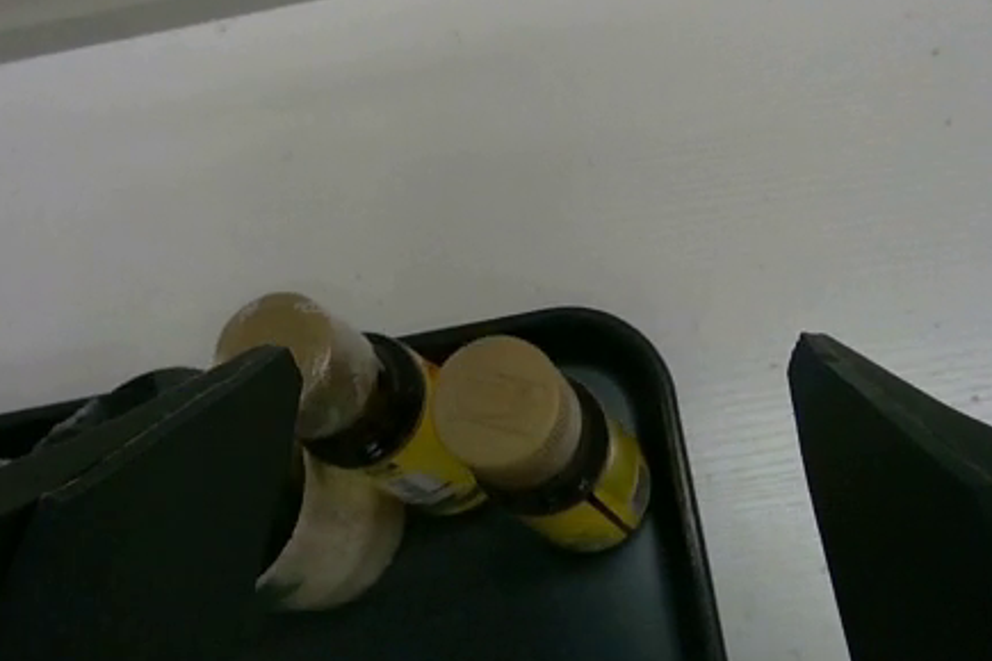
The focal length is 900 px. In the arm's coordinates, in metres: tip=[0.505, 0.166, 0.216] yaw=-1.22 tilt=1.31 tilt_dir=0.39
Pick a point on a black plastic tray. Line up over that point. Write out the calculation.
Black plastic tray: pixel (505, 657)
Going straight down, the gripper lands at: (607, 454)
Offset right in the picture ~ -0.053 m
Offset up in the picture ~ -0.043 m
Picture right, in the arm's axes = (cos(yaw), sin(yaw)) = (cos(-1.22), sin(-1.22)) = (0.344, -0.939)
Picture up, in the arm's axes = (-sin(yaw), cos(yaw)) = (0.939, 0.344)
Move = offset right * picture right + offset up * picture up = -0.053 * (0.344, -0.939) + (-0.043) * (0.939, 0.344) = (-0.059, 0.035) m
New position = tip + move = (0.505, 0.166) + (-0.059, 0.035) = (0.446, 0.201) m
Distance to move = sqrt((-0.059)**2 + 0.035**2) = 0.069 m
Lined up to begin with (within 0.02 m)? 0.069 >= 0.02, so no
